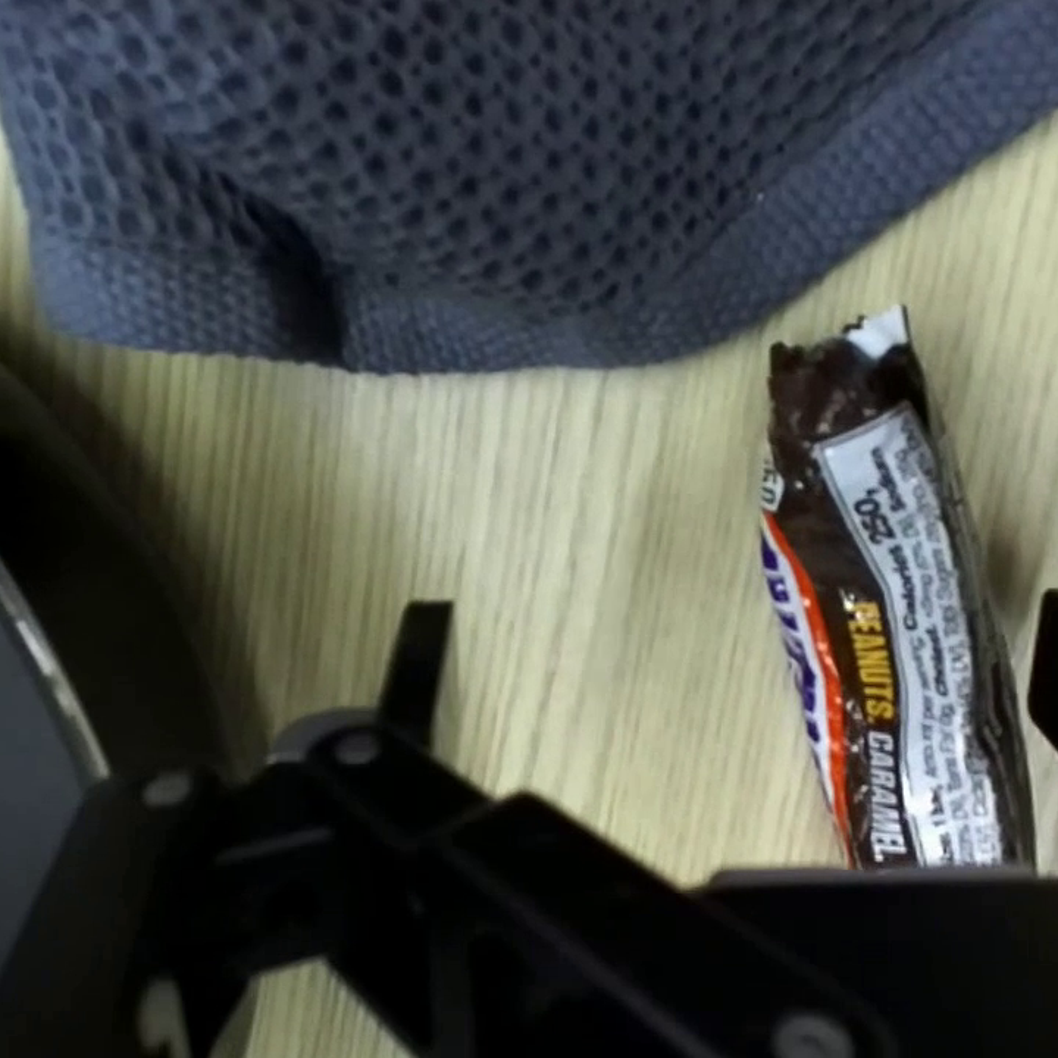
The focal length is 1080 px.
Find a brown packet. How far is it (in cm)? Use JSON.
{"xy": [877, 597], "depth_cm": 16.3}
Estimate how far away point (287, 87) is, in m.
0.14
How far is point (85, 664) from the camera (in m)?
0.17
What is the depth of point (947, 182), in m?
0.17
